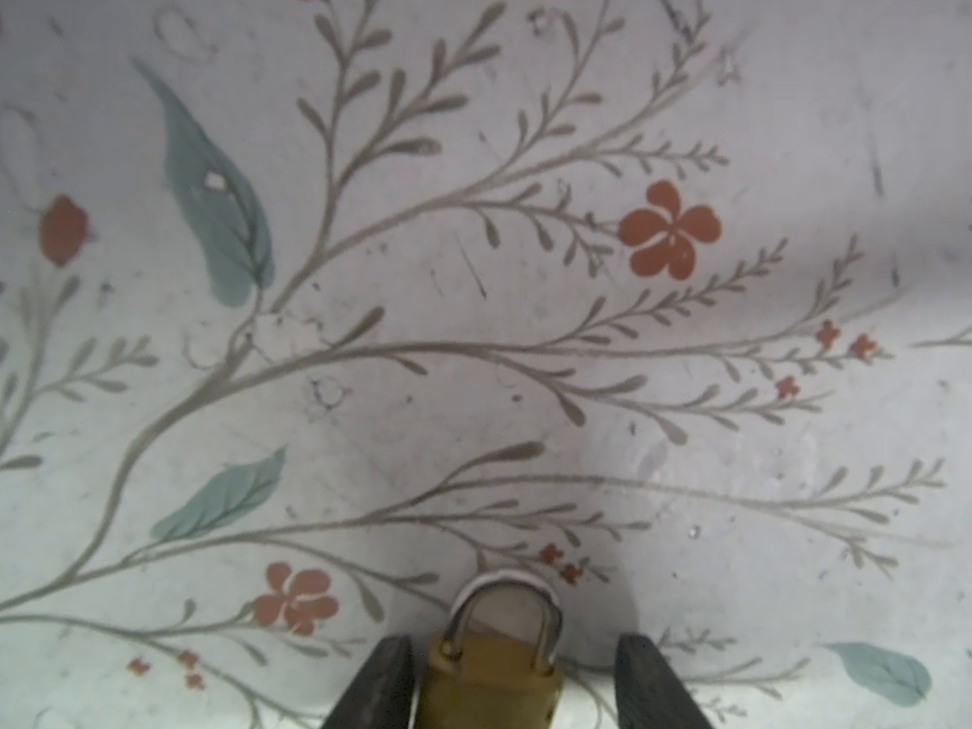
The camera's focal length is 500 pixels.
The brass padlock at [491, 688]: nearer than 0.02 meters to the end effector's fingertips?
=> yes
